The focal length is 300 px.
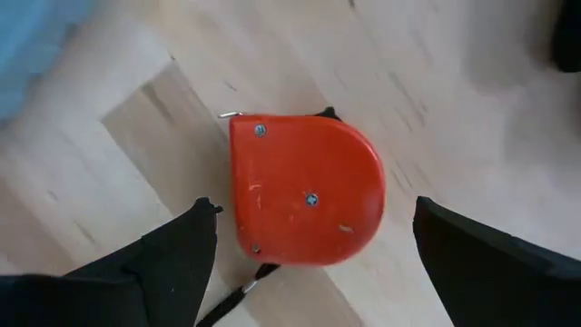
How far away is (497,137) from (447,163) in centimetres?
2.2

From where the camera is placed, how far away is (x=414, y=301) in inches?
5.41

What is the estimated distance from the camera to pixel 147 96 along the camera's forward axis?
12.8 centimetres

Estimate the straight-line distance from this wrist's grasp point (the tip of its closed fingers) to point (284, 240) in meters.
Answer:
0.02

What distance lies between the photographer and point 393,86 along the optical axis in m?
0.12

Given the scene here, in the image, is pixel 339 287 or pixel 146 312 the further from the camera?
pixel 339 287

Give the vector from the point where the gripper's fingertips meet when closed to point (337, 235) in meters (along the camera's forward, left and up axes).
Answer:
(0.001, -0.007, -0.008)

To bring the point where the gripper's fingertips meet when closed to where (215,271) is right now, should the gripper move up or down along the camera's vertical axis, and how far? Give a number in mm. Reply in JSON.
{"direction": "down", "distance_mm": 33}

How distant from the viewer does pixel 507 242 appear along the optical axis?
7.1 cm

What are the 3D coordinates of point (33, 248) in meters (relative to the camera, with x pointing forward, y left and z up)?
(0.145, 0.128, -0.042)

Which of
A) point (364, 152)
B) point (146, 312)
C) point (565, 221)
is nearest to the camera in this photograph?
point (146, 312)

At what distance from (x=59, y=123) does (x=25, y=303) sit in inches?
4.96

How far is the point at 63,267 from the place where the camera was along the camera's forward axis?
146mm

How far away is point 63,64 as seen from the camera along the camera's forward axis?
5.01 inches

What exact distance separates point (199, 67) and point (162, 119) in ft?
0.09

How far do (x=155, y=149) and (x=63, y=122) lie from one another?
4.4cm

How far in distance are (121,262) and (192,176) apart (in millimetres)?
74

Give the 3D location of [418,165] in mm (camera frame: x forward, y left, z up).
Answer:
(126, -55, -1)

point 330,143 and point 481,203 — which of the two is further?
point 481,203

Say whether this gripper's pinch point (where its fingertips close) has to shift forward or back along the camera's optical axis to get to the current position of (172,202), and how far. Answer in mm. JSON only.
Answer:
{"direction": "forward", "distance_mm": 27}

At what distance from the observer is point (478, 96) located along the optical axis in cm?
11.9

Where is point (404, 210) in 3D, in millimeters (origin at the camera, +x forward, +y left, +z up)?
(130, -51, -20)

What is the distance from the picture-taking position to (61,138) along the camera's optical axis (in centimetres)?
13.4

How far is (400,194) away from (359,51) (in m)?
0.06

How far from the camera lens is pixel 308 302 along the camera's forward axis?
14.1cm

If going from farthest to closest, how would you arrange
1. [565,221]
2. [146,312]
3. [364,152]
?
[565,221] > [364,152] > [146,312]
